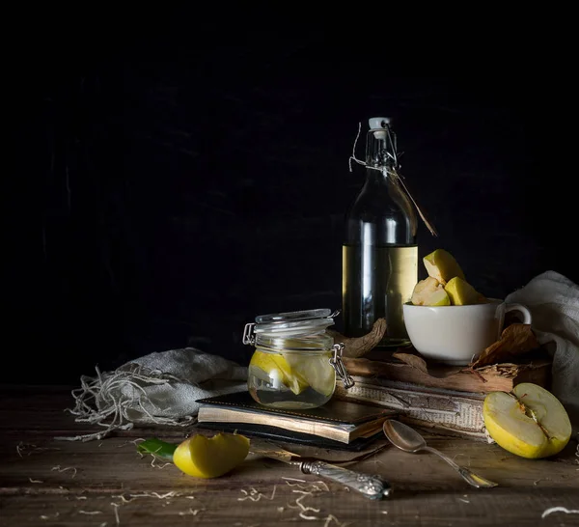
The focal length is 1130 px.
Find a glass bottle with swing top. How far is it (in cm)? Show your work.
Location: (378, 244)
Edges: (378, 345), (382, 119)
Size in the image = sqrt((382 - 378)^2 + (345 - 119)^2) = 226 px
Actual size: about 26.7 cm
Distance from the camera = focal length * actual size / size in the image = 1130 * 26.7 / 226 = 133.5 cm
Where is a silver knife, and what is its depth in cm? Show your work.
Location: (326, 470)
Edges: (250, 444), (391, 493)
Size in the image = sqrt((391 - 250)^2 + (493 - 444)^2) = 149 px
Actual size: about 14.0 cm
Distance from the camera = focal length * actual size / size in the image = 1130 * 14.0 / 149 = 106.2 cm
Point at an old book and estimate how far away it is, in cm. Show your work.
Location: (450, 373)
Edges: (347, 369), (550, 376)
Size in the image = sqrt((550 - 347)^2 + (376 - 369)^2) = 203 px
Actual size: about 21.7 cm
Distance from the camera = focal length * actual size / size in the image = 1130 * 21.7 / 203 = 120.8 cm
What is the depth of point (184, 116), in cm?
147.3
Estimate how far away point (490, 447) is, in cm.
117.0
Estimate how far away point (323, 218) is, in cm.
147.4
